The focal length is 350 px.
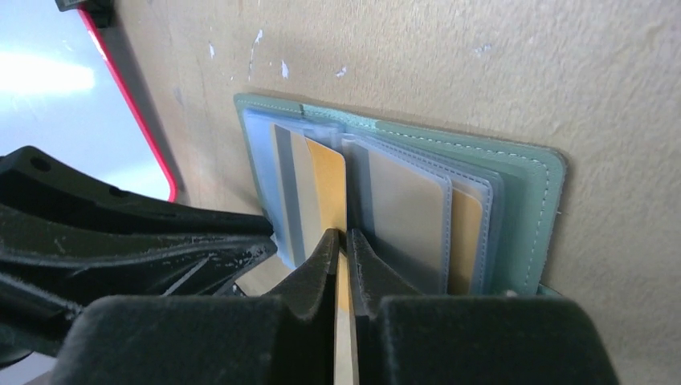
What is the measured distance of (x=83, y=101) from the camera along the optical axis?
0.317 metres

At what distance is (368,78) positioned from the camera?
12.0 cm

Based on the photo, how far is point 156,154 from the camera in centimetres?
33.2

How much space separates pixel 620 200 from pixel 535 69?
3.6 cm

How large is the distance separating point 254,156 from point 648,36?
16.7 centimetres

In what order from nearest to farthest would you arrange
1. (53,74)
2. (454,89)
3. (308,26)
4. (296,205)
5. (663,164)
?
(663,164), (454,89), (308,26), (296,205), (53,74)

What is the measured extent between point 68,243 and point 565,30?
18.1cm

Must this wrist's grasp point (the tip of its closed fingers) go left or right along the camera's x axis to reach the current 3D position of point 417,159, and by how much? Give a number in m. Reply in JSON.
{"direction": "right", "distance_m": 0.024}

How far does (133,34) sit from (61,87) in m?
0.092

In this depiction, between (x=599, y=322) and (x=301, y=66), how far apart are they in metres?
0.134

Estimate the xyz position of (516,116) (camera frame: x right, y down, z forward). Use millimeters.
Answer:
(43, -21, 89)

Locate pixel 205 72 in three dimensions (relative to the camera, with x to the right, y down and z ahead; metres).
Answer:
(-0.087, -0.077, 0.213)

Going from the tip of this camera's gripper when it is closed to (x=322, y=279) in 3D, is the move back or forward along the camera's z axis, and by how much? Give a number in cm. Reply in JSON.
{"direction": "back", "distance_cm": 6.1}

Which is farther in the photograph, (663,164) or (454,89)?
(454,89)

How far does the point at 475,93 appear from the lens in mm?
95

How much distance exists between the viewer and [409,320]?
0.032 m

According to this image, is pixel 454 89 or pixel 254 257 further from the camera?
pixel 254 257

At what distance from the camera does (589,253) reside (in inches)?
3.48

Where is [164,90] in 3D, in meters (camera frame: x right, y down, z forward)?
(-0.150, -0.089, 0.283)

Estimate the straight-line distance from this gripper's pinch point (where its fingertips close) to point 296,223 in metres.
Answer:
0.038

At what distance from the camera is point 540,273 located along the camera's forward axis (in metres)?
0.098

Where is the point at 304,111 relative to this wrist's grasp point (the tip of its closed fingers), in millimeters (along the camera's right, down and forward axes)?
(-17, -53, 2)

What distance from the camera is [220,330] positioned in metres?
0.032

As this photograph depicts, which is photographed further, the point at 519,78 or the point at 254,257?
the point at 254,257

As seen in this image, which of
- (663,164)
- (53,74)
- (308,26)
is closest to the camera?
(663,164)

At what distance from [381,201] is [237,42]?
0.113m

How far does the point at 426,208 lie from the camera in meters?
0.116
